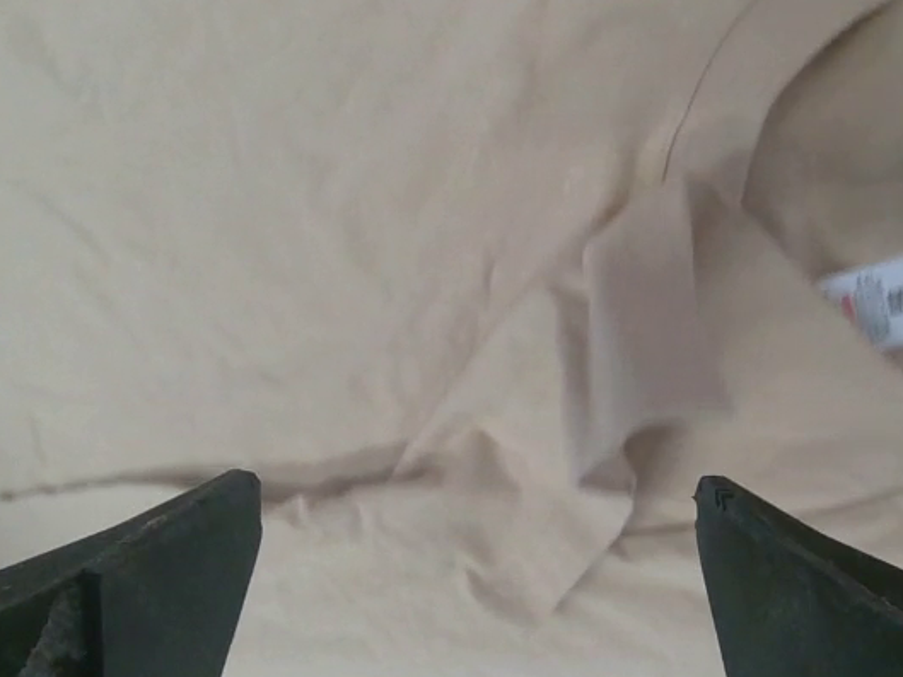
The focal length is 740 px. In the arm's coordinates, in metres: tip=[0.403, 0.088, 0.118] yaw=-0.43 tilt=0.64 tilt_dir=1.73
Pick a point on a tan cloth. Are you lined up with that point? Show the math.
Tan cloth: pixel (332, 241)
Spot straight below the gripper: (612, 349)
Error right in the picture ~ -0.103 m
Error up in the picture ~ 0.030 m
Picture right, in the arm's axes = (cos(yaw), sin(yaw)) = (cos(-0.43), sin(-0.43)) = (0.909, -0.417)
Picture up, in the arm's axes = (-sin(yaw), cos(yaw)) = (0.417, 0.909)
Move = error right * picture right + error up * picture up = -0.103 * (0.909, -0.417) + 0.030 * (0.417, 0.909) = (-0.081, 0.070) m
Goal = tip + move = (0.403, 0.088) + (-0.081, 0.070) = (0.322, 0.158) m
Distance to move = sqrt((-0.081)**2 + 0.070**2) = 0.107 m
Lined up (within 0.02 m)? 0.107 >= 0.02, so no
